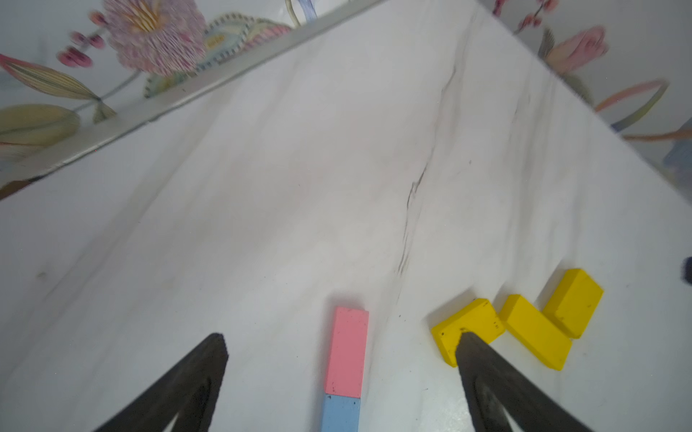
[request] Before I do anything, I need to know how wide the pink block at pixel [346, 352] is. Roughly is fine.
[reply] Approximately 3 centimeters.
